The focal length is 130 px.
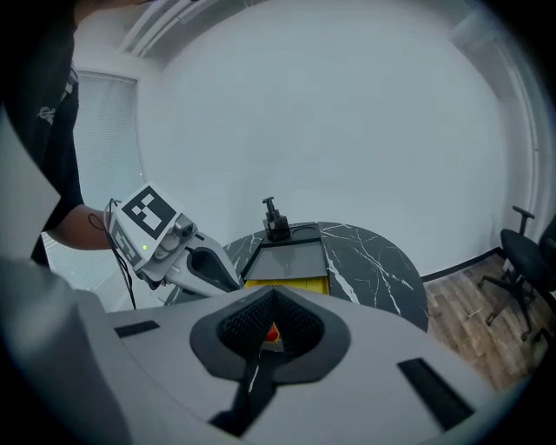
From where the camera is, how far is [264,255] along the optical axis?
0.378 meters

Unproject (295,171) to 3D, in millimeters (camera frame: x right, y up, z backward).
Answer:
(95, 263, -683)

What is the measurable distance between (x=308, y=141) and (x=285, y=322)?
75.2 centimetres

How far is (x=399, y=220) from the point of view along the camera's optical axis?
0.629 metres

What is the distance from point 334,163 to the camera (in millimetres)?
633

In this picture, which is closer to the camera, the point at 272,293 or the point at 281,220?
the point at 272,293

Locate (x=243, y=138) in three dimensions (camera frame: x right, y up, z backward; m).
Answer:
(-0.202, 0.475, -0.680)

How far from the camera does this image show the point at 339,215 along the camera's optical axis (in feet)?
2.299

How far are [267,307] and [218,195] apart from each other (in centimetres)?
83.4

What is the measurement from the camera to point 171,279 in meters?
0.124

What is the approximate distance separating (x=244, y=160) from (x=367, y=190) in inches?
28.28

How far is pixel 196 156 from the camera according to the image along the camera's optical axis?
0.756m

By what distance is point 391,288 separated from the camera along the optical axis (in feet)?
0.710

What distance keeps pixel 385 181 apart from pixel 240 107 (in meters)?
0.945

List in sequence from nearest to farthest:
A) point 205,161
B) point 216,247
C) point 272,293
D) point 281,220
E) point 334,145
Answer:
1. point 272,293
2. point 216,247
3. point 281,220
4. point 334,145
5. point 205,161

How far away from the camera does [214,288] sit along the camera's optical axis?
0.157 m

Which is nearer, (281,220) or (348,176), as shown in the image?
(281,220)
